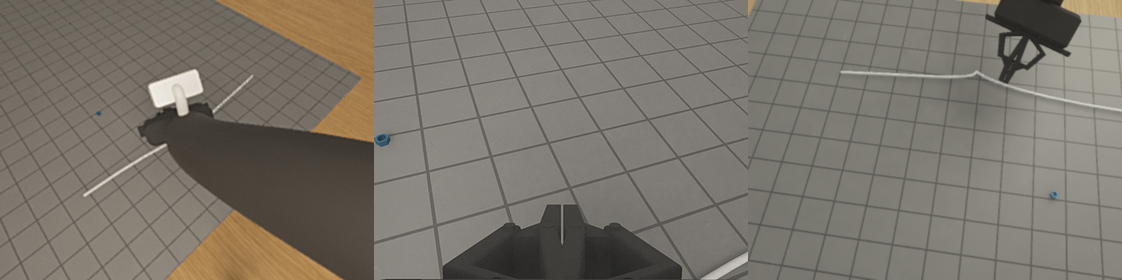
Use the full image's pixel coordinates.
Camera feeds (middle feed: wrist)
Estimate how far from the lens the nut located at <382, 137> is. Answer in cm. 27.9
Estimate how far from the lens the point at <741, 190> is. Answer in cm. 26.4
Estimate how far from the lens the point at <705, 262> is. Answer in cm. 22.2
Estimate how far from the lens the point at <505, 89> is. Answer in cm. 33.6
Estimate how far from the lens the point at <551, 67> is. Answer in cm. 36.6
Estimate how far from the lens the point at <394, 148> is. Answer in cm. 27.5
